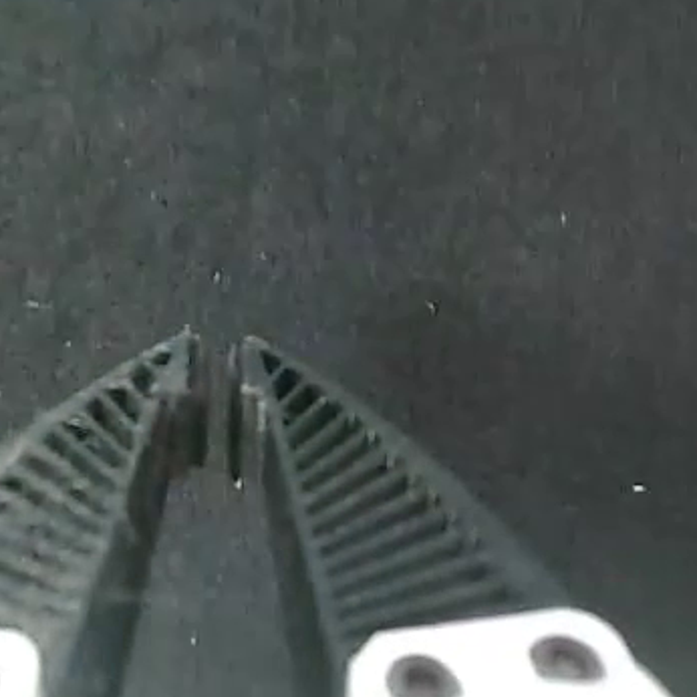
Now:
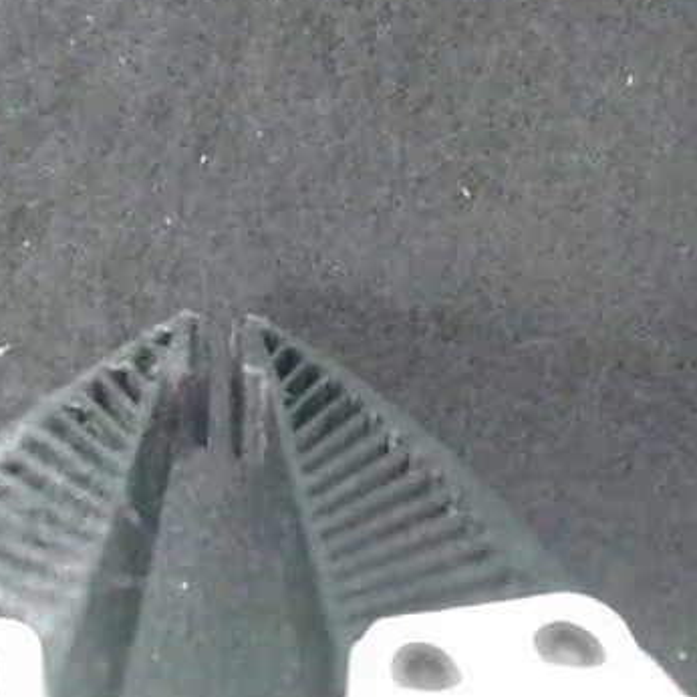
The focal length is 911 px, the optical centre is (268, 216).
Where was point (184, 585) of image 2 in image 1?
[195, 639]
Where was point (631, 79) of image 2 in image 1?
[564, 212]
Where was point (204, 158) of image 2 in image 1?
[217, 273]
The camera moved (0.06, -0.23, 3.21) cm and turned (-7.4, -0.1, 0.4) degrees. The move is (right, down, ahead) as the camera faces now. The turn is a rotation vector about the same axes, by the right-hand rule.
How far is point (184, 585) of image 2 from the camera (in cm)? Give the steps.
Same point in image 1: (195, 639)
Lens distortion: small
With the camera's turn undone = (195, 639) rotated by (7.4, 0.1, -0.4) degrees = (203, 504)
Parallax in y = 504 − 585 = -81 px
Pixels from centre = 504 − 216 = 288 px
Depth = (focal length × move down − pixels from centre × move ahead) ÷ parallax = (911 × (-0.23) − 288 × 3.21) ÷ (-81) = (-209.53 − 924.48) ÷ (-81) = -1134.01 ÷ (-81) = 14.0 cm
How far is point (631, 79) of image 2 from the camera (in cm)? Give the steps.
Same point in image 1: (564, 212)
Lens distortion: small
With the camera's turn undone = (564, 212) rotated by (7.4, 0.1, -0.4) degrees = (568, 91)
Parallax in x = 568 − 631 = -63 px
Pixels from centre = 568 − 268 = 300 px
Depth = (focal length × move right − pixels from centre × move ahead) ÷ parallax = (911 × 0.06 − 300 × 3.21) ÷ (-63) = (54.66 − 963) ÷ (-63) = -908.34 ÷ (-63) = 14.4 cm
